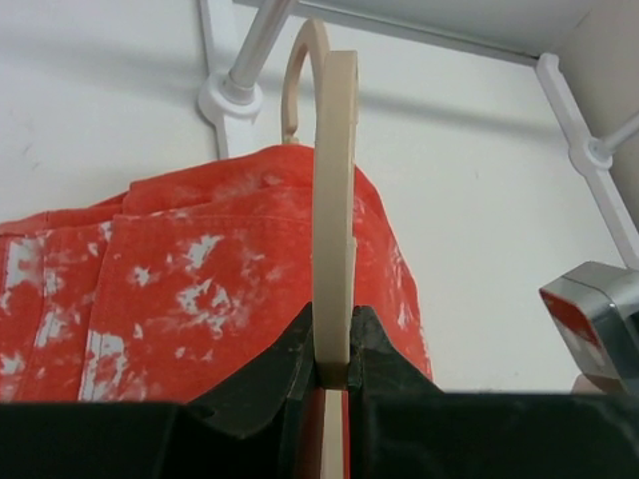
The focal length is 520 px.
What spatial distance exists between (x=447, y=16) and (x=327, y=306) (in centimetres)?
76.0

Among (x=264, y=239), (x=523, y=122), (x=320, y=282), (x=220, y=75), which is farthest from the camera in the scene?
(x=523, y=122)

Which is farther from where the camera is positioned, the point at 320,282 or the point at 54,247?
the point at 54,247

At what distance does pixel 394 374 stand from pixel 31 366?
0.941 feet

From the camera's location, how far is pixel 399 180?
0.567m

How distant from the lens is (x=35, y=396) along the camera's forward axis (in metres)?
0.302

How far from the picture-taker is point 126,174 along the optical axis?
1.472 feet

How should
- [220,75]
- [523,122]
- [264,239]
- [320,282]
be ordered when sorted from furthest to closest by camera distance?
[523,122]
[220,75]
[264,239]
[320,282]

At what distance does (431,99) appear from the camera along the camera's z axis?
2.149 feet

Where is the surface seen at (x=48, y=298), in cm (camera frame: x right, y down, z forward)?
(-16.4, 3.6, 32.6)

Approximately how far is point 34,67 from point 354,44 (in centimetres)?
35.0

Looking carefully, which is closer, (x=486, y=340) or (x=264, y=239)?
(x=264, y=239)

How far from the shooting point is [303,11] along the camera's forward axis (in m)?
0.653

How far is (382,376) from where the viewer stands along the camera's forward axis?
90mm

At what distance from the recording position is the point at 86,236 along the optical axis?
337mm

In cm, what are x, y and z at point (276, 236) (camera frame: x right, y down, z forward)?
(-2.6, -0.2, 31.5)

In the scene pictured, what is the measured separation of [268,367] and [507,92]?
0.730 meters

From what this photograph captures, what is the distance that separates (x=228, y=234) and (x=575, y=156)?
1.914ft

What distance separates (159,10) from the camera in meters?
0.552

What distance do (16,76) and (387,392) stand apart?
0.484m

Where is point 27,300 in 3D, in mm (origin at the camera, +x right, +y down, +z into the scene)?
(-177, 37, 326)

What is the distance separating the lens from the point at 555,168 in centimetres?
69.5

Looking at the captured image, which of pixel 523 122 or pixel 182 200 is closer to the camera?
pixel 182 200
